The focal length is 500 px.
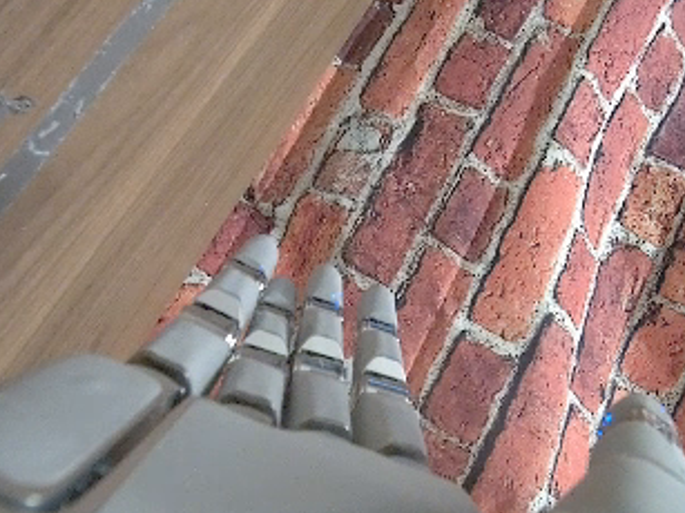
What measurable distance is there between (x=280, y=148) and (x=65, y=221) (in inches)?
12.67

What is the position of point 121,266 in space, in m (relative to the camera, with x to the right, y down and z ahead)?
(-0.154, 0.009, 0.359)

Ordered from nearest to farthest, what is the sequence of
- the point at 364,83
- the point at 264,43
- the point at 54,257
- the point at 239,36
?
the point at 54,257, the point at 239,36, the point at 264,43, the point at 364,83

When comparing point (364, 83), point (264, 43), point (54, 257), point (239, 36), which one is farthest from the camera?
point (364, 83)

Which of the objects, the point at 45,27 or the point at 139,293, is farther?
the point at 139,293

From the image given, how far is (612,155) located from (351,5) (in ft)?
1.080

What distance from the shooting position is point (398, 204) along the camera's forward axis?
515 mm

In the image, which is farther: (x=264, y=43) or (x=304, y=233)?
(x=304, y=233)

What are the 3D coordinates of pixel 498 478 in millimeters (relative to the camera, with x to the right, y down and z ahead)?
(145, 189, 430)

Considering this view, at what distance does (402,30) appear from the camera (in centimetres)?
59.3

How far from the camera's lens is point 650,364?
518 mm

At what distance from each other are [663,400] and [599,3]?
1.389 ft

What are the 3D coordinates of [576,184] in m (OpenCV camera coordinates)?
(0.245, -0.068, 0.513)

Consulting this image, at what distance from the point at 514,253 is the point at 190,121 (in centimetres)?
31.5

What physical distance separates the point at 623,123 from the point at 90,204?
1.849 ft

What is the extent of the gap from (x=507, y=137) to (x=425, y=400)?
0.887 ft

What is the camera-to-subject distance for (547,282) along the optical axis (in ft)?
1.571

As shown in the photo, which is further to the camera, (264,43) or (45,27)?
(264,43)

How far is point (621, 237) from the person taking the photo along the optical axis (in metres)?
0.556

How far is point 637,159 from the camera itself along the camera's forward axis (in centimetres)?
58.2

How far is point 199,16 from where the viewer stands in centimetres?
30.4

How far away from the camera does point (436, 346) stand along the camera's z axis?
1.533 ft

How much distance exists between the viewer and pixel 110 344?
0.400m
